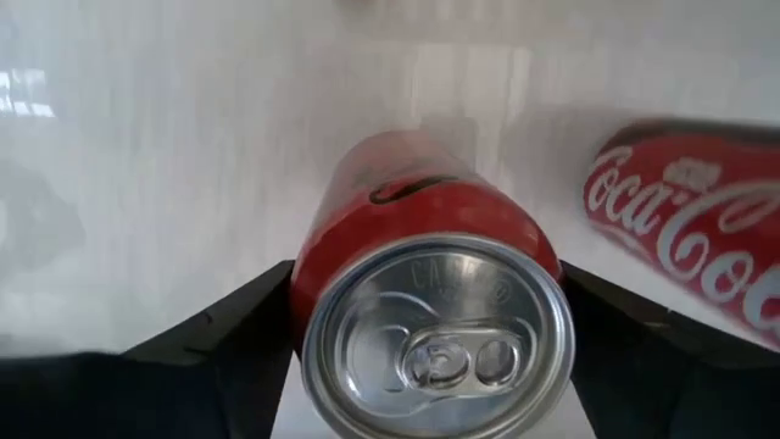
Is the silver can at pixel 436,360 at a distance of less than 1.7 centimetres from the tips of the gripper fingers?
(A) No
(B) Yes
(A) No
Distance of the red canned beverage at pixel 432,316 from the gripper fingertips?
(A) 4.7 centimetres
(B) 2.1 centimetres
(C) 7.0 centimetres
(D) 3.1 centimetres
(D) 3.1 centimetres
